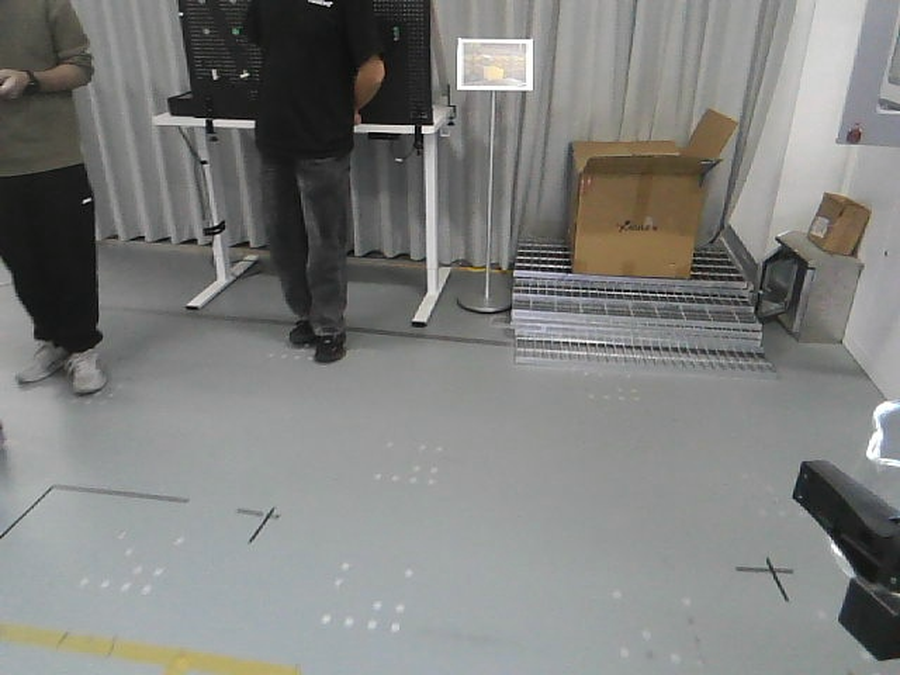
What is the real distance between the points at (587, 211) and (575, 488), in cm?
118.4
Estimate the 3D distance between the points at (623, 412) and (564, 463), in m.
0.421
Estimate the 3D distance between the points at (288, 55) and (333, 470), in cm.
130.2
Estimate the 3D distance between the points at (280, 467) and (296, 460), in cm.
6.3
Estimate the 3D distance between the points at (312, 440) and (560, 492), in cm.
82.0
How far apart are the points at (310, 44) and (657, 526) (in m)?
1.779
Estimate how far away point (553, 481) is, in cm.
200.9
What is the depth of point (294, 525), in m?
1.885
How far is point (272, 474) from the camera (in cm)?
209.0
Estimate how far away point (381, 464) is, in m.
2.093
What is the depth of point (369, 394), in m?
2.457
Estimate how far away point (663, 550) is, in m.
1.804
